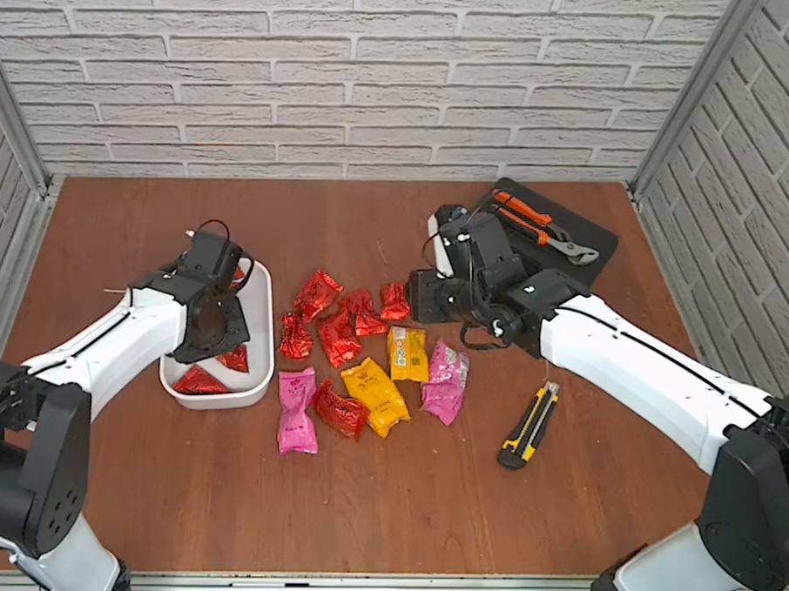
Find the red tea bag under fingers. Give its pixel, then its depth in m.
(359, 305), 1.021 m
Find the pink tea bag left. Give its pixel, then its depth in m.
(297, 424), 0.874 m
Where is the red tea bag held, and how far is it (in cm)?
(294, 343), 97.9 cm
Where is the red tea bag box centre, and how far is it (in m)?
(337, 332), 0.987 m
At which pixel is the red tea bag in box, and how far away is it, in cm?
(318, 292), 103.6 cm
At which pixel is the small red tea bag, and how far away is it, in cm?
(349, 418), 89.2 cm
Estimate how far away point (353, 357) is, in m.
0.98
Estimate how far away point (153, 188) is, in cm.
122.1
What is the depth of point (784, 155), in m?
0.90
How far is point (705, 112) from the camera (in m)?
1.08
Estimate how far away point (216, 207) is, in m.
1.20
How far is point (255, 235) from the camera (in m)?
1.15
